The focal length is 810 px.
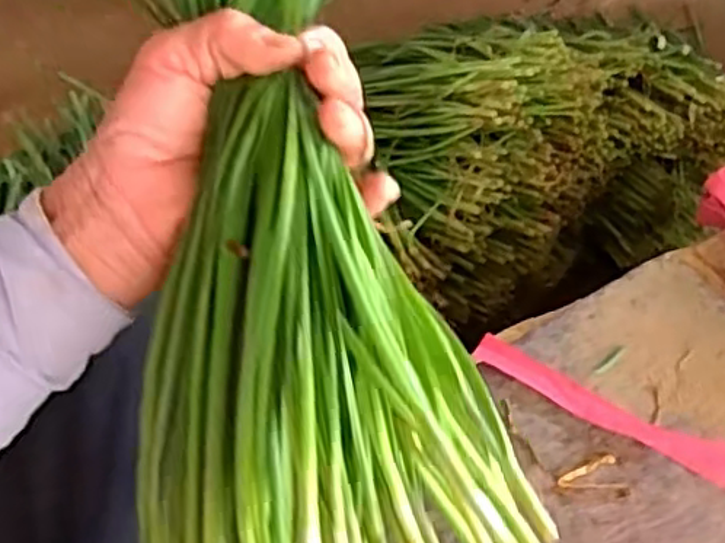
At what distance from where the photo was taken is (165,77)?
1.131ft

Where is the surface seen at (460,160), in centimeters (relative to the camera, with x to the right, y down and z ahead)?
(9.0, -9.4, 70.5)

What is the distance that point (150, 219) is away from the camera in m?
0.350

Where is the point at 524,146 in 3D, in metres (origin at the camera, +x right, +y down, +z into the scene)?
(0.148, -0.110, 0.714)

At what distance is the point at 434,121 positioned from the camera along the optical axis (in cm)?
70.2

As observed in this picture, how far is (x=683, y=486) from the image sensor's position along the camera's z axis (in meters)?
0.425

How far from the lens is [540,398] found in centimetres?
47.1

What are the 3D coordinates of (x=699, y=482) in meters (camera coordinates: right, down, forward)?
(0.191, 0.120, 0.425)

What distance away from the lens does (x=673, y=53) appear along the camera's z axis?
854 millimetres

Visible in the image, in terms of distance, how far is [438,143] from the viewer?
27.89 inches

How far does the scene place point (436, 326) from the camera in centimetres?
29.3

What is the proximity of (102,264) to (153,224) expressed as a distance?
24 millimetres

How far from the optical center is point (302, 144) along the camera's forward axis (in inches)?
12.59
